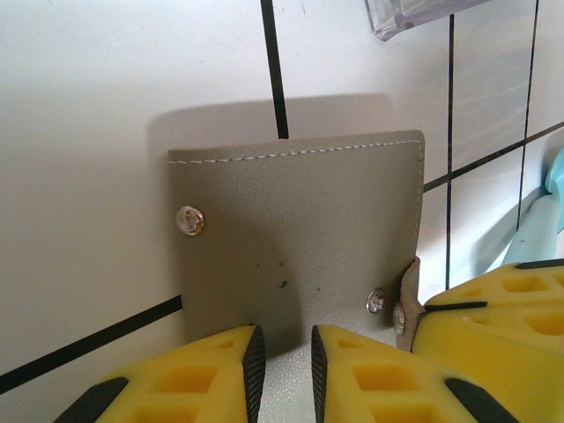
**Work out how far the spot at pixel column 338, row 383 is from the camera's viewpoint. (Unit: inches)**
about 2.4 in

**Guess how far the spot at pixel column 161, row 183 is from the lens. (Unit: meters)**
about 0.083 m

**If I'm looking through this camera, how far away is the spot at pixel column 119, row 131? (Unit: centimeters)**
about 7.5 cm

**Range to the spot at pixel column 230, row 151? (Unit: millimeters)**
about 80 mm

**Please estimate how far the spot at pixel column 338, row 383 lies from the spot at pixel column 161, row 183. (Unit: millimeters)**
about 58 mm

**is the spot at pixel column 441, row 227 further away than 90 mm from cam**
yes

